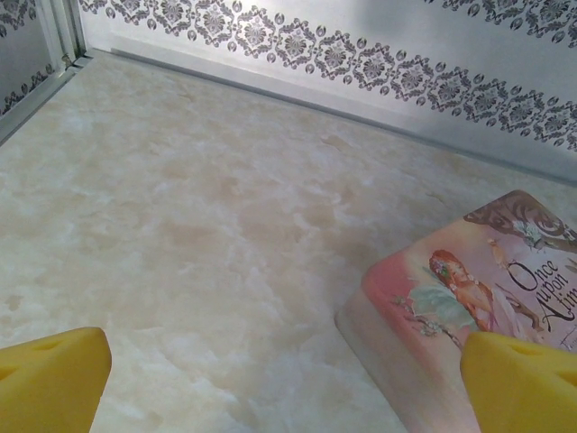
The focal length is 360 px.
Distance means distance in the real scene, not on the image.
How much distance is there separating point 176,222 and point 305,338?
171 millimetres

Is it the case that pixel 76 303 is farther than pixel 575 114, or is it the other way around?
pixel 575 114

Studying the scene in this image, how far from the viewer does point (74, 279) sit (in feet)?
0.991

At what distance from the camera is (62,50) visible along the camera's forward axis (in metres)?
0.525

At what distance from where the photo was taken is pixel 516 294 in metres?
0.285

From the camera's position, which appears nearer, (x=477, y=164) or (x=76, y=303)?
(x=76, y=303)

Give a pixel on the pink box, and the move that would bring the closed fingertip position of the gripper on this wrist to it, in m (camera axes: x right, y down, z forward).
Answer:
(469, 298), offset (0.143, 0.026, 0.178)

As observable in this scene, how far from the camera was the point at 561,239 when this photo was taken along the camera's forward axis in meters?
0.340

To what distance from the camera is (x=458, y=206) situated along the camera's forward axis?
0.473 m

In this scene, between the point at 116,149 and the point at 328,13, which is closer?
the point at 116,149

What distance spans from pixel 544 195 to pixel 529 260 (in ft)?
0.961

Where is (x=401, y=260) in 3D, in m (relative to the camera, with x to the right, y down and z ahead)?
(0.094, 0.032, 0.281)

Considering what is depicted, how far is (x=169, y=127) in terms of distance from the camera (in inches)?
17.62

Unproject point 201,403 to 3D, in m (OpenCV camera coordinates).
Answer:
(-0.061, 0.138, 0.264)

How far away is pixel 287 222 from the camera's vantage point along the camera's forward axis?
39.3 cm

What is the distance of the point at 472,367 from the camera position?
90 mm

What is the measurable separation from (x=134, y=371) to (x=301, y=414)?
0.133m

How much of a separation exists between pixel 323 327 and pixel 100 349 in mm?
256
